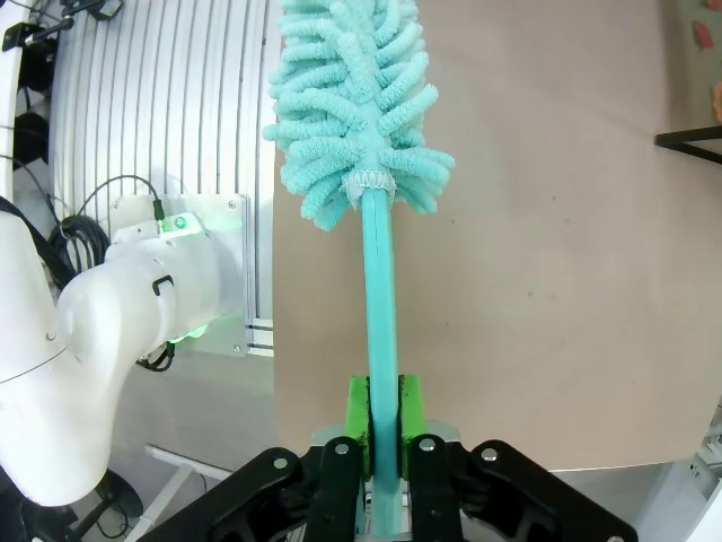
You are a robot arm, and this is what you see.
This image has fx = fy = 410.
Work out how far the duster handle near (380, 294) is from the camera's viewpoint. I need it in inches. 5.1 in.
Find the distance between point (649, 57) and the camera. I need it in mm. 304 mm.
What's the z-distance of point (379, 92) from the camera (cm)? 13.0 cm.
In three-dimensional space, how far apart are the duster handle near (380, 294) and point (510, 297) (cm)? 29.6 cm.
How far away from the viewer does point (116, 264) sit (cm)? 38.0 cm.
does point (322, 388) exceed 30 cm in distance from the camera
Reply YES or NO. YES.
